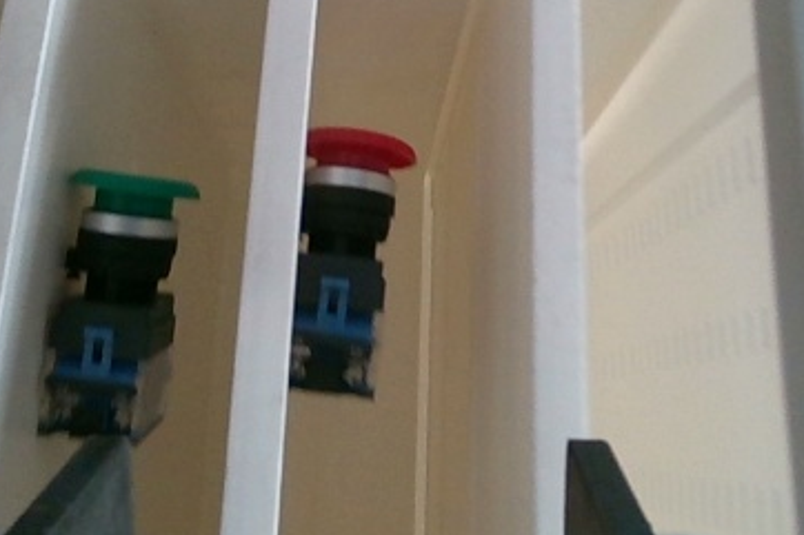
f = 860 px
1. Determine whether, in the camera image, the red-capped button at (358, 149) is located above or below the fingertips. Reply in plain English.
The red-capped button at (358, 149) appears above the fingertips in the camera image.
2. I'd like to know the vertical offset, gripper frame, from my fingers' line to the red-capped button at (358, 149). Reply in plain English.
Moving 6.0 centimetres up aligns it.
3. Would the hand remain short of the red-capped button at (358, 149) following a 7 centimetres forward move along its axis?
yes
